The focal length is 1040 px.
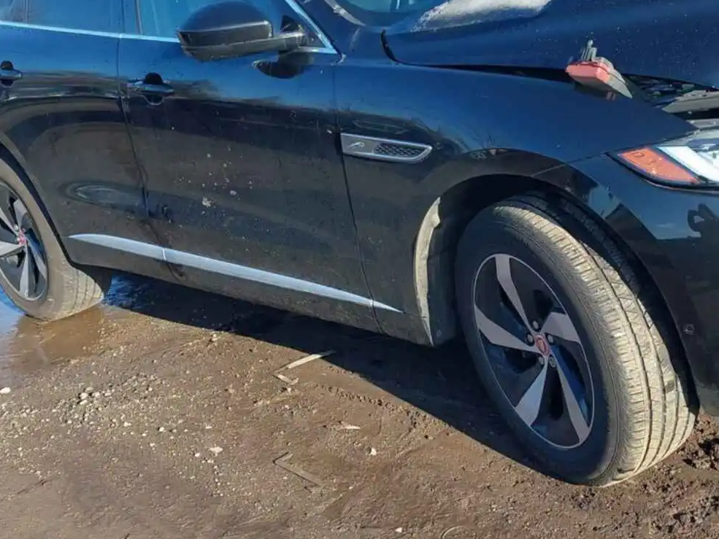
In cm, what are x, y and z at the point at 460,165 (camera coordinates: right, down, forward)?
(29, -30, 300)

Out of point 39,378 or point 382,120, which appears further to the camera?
point 39,378

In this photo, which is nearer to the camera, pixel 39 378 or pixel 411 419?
pixel 411 419

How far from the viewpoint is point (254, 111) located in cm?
362

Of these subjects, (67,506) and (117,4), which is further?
(117,4)

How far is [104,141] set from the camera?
443 cm

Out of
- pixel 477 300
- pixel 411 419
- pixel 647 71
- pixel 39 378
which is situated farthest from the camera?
pixel 39 378

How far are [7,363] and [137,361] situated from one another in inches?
27.2

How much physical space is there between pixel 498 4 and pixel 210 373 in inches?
82.4

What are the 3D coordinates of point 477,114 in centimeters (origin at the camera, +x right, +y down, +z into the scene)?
(33, -44, 293)

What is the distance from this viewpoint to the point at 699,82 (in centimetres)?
261

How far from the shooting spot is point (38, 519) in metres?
3.63

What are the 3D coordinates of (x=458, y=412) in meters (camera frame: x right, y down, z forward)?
(0.35, 0.50, 3.71)

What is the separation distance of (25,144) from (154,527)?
226cm

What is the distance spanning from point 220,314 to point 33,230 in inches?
41.4

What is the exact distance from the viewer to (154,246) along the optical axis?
4.45m

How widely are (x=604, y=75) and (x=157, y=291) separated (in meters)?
3.50

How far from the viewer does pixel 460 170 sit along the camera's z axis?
3.00m

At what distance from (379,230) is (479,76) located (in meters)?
0.64

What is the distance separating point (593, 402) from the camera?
2.88 m

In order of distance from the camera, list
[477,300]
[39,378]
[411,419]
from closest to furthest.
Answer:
1. [477,300]
2. [411,419]
3. [39,378]

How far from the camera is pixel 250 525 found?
3.34 meters

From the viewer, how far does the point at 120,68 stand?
4224mm
